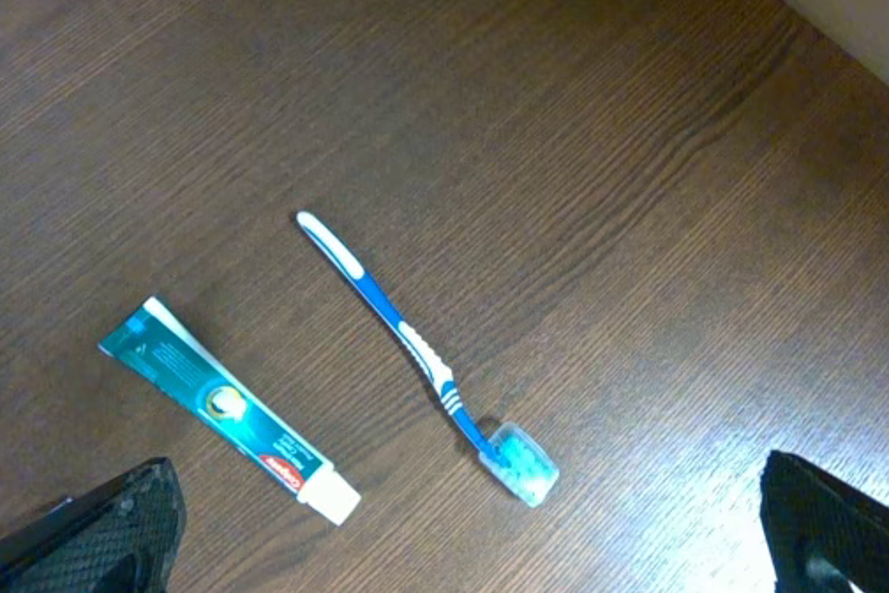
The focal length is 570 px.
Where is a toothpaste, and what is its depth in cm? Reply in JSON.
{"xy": [152, 343], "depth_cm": 27.9}
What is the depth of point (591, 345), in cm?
30.2
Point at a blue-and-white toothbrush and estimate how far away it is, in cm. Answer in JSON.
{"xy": [514, 457], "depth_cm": 27.3}
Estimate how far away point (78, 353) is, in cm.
28.6
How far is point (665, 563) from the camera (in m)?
0.276
